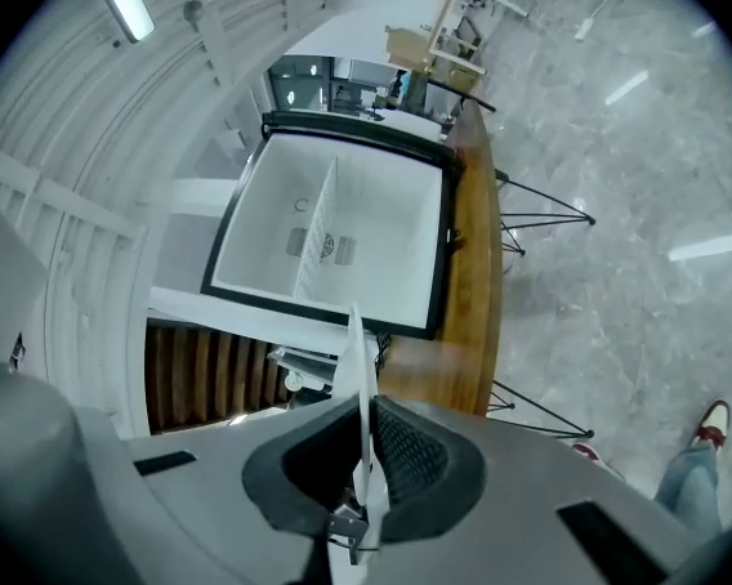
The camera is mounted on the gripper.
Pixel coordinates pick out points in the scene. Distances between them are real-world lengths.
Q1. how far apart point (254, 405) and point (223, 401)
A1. Roughly 0.68 meters

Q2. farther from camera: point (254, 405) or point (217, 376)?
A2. Point (254, 405)

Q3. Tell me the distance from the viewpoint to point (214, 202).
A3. Roughly 1.48 meters

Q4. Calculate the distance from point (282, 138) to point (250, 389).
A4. Roughly 3.91 meters

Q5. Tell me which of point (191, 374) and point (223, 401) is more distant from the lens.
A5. Point (223, 401)

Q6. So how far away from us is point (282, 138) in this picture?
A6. Roughly 0.52 meters

